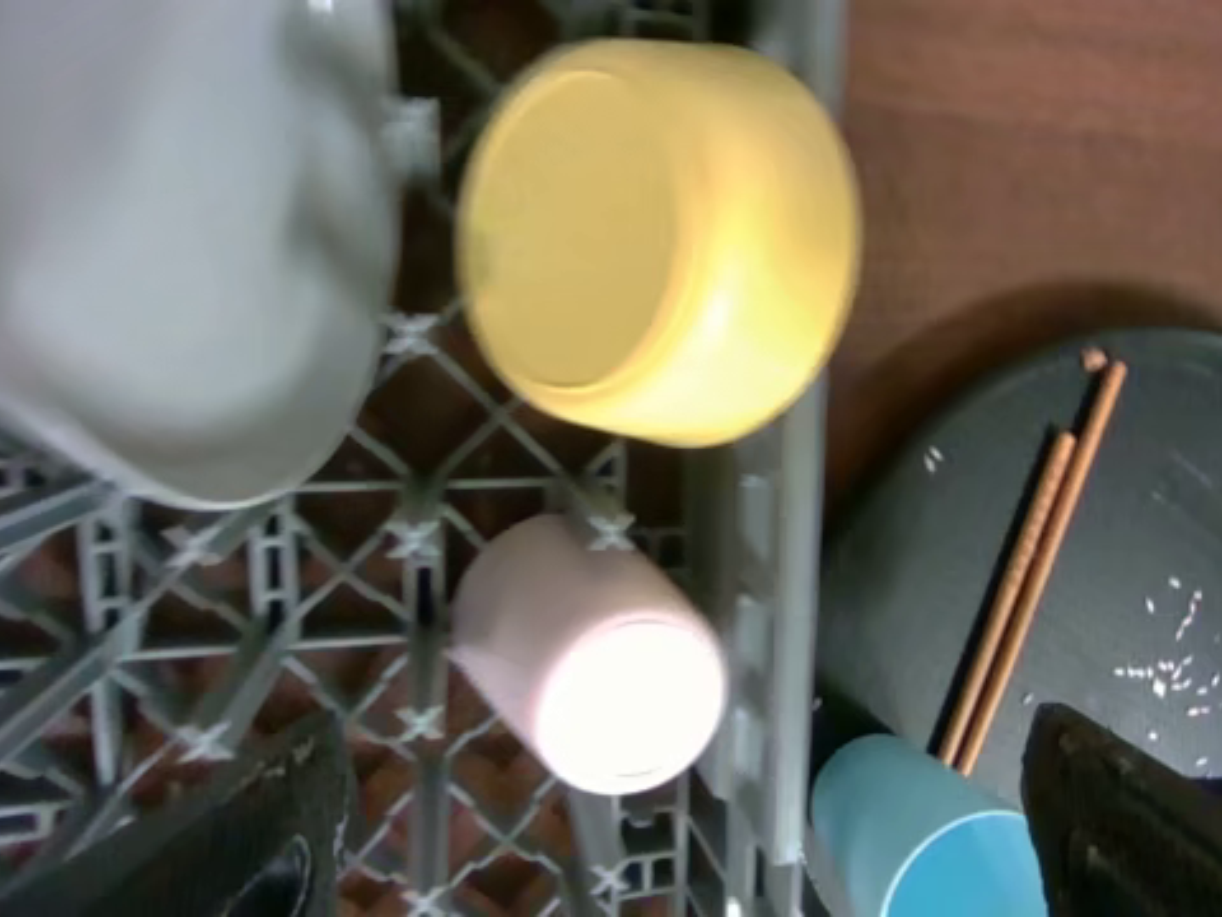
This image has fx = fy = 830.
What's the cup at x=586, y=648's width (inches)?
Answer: 2.3 inches, roughly.
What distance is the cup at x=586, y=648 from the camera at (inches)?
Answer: The cup at x=586, y=648 sits about 8.6 inches away.
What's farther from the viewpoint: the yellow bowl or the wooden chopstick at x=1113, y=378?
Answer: It would be the wooden chopstick.
